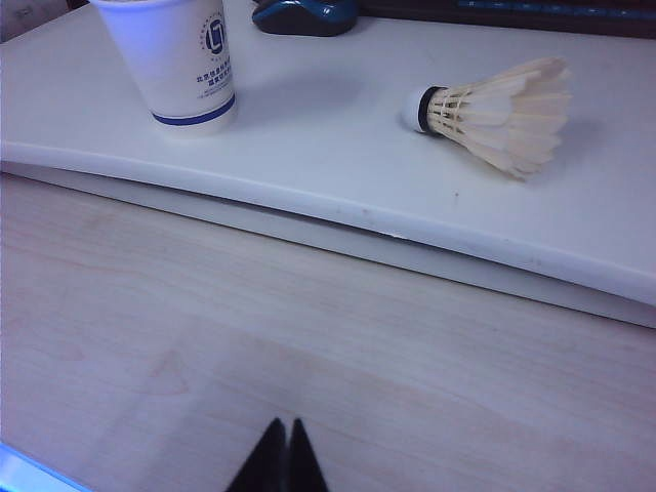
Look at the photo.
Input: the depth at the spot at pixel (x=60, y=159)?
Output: Close to 30.7 cm.
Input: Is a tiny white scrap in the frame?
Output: nope
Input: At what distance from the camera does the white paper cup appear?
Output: The camera is 26.2 cm from the white paper cup.
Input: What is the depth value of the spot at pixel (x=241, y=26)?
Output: The spot at pixel (x=241, y=26) sits about 44.7 cm away.
